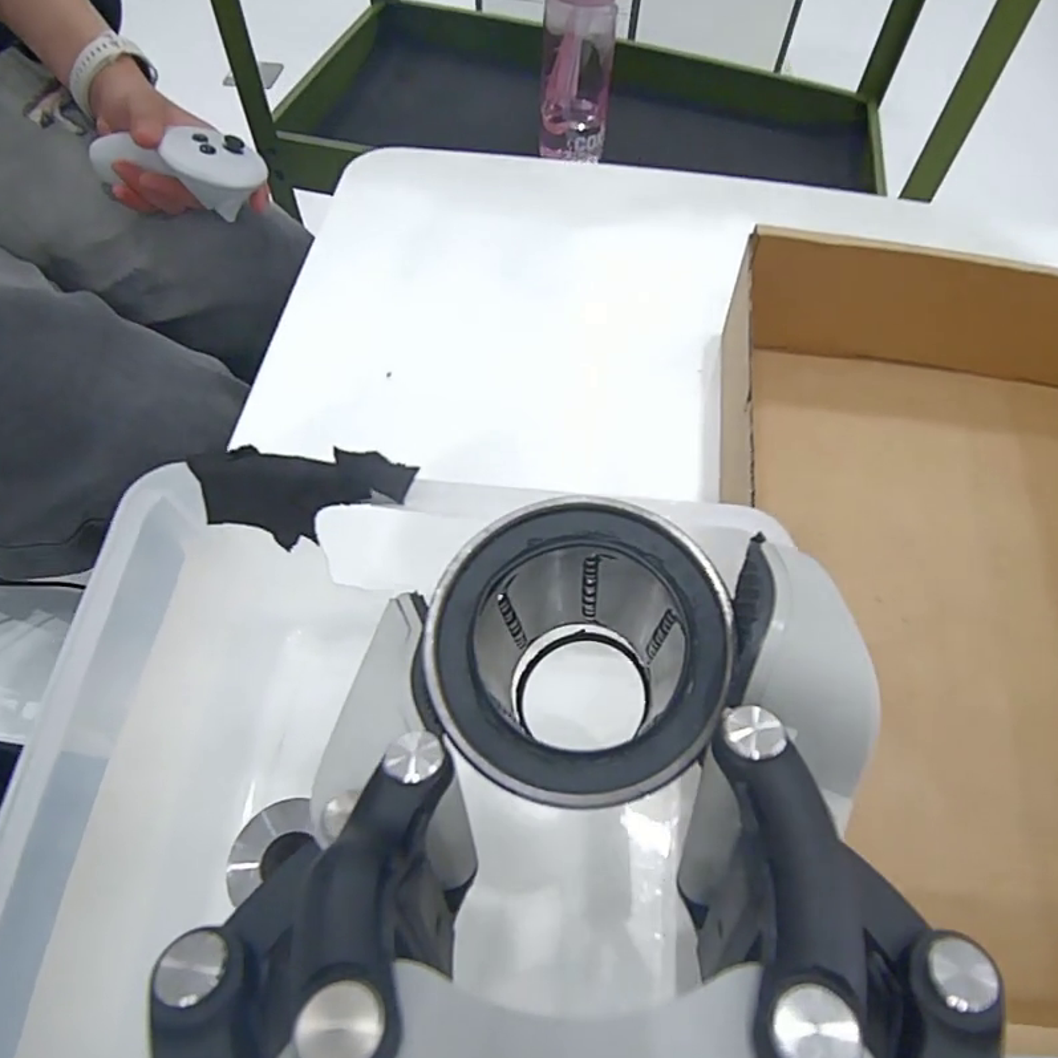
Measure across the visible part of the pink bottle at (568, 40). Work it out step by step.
True span ≈ 7.3 cm
Edges: (543, 39), (615, 43)
Span in the image = √((615 - 543)² + (43 - 39)²) = 72 px
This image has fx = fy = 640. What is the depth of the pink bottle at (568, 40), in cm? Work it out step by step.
Depth = focal length × true span / span in the image = 640 × 7.3 / 72 = 64.9 cm
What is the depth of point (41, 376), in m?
0.351
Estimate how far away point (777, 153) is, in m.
0.748
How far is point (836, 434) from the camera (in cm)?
32.5
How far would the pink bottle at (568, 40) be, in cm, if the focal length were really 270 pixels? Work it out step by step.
Depth = focal length × true span / span in the image = 270 × 7.3 / 72 = 27.4 cm
